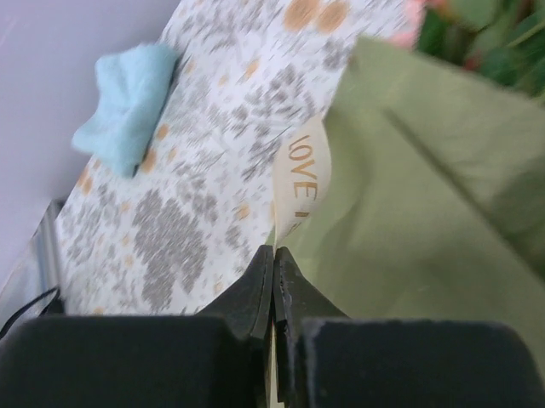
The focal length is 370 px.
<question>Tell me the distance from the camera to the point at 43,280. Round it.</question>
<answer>Depth: 0.57 m.</answer>
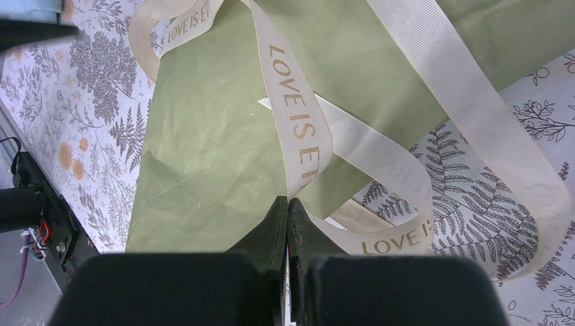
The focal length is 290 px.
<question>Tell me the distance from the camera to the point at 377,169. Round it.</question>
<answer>Depth: 0.17 m.</answer>
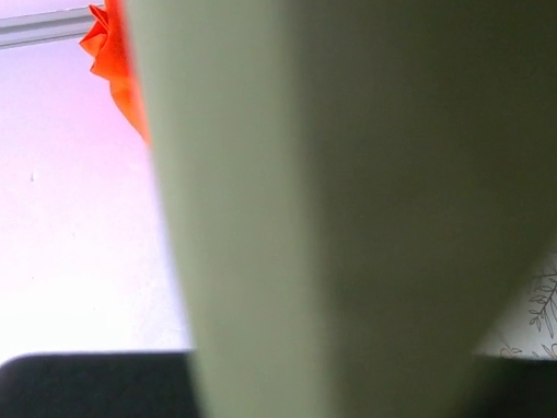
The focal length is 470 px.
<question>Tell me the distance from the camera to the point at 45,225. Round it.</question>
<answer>Depth: 0.72 m.</answer>
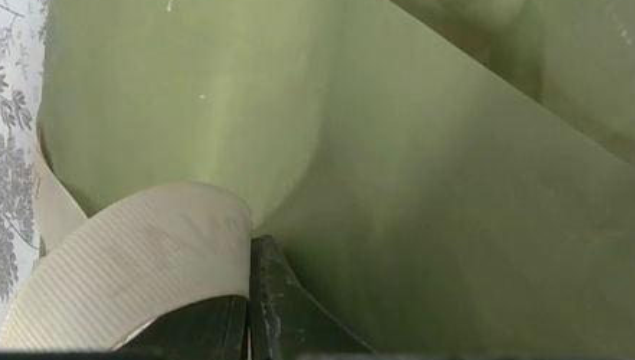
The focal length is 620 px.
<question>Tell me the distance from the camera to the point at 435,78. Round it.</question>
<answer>Depth: 0.11 m.</answer>
